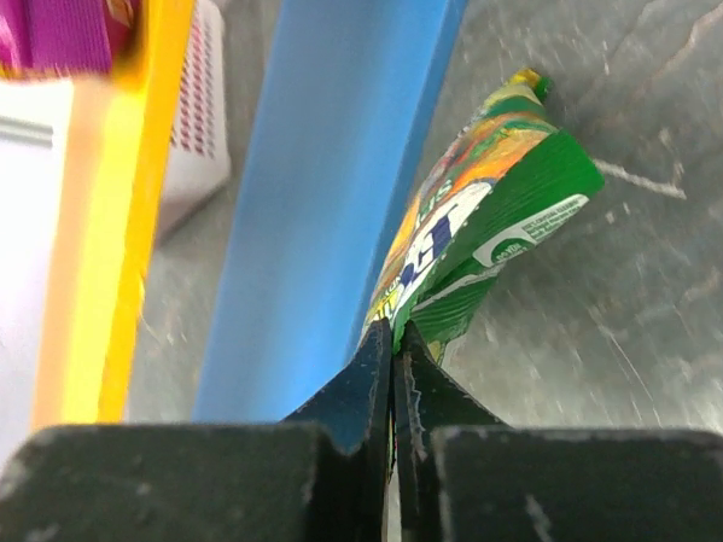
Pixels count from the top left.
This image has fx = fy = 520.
Quick sanity check: point (264, 309) more than 30 cm out from the camera?
[A] Yes [B] No
Answer: A
Find how much deeper point (509, 347) is than point (637, 383) in this image.
[A] 3.2 cm [B] 4.8 cm
Answer: B
what is distance of point (547, 273) to the camera
[A] 21.9 cm [B] 32.3 cm
Answer: A
which one closer to camera, point (468, 29) or point (680, 349)?
[A] point (680, 349) [B] point (468, 29)
Answer: A
Depth estimate for point (536, 30), please.
[A] 6.3 cm [B] 44.2 cm [C] 23.1 cm [D] 12.1 cm
Answer: C
